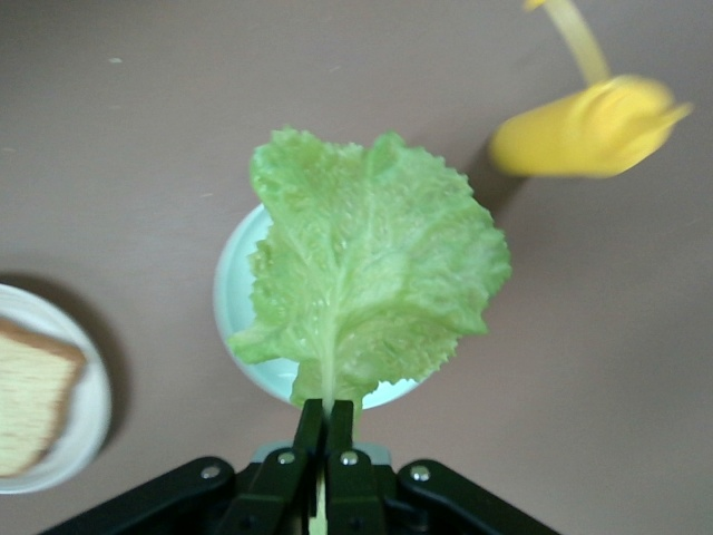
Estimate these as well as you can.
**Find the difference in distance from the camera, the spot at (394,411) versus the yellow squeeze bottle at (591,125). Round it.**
Approx. 19 cm.

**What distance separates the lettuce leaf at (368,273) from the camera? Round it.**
Approx. 17 cm.

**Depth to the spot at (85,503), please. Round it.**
Approx. 42 cm.

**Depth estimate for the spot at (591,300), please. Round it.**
Approx. 38 cm.

